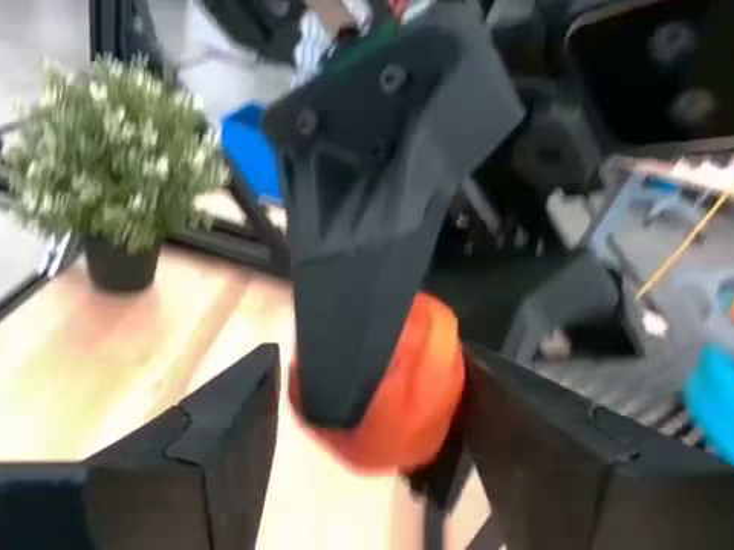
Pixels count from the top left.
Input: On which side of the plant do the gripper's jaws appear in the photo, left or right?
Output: Right
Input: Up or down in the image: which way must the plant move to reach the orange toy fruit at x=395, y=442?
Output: Down
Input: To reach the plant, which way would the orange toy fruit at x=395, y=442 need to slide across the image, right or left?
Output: Left
